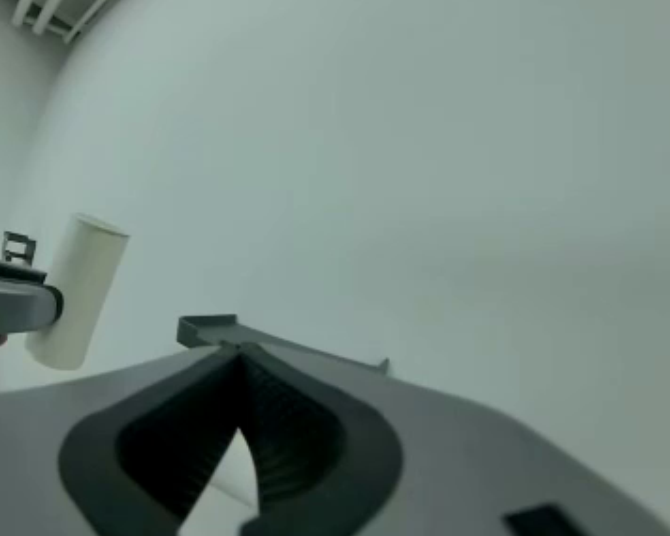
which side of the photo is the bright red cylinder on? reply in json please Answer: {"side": "left", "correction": "the cylinder is cream or off-white, not bright red"}
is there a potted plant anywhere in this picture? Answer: no, there's no potted plant in view.
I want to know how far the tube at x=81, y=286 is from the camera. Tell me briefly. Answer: I'd estimate 12.8 cm.
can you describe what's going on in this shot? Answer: a grey gripper with dark, ribbed insides fills the bottom of the view, with a plain pale wall taking up most of the background. on the left, a cream cylinder is next to the end of another grey device, and a grey angular piece shows just behind the near gripper. a few pale bars are visible up in the top left corner.
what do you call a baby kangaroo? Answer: a joey
